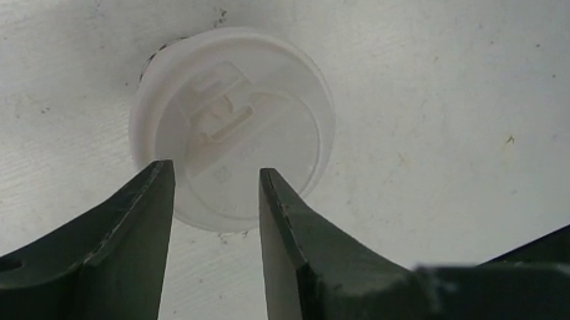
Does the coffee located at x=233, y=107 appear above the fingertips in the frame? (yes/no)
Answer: Yes
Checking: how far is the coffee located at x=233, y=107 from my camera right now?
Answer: Around 19.0 centimeters
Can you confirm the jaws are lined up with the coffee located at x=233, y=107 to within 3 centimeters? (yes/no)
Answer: Yes
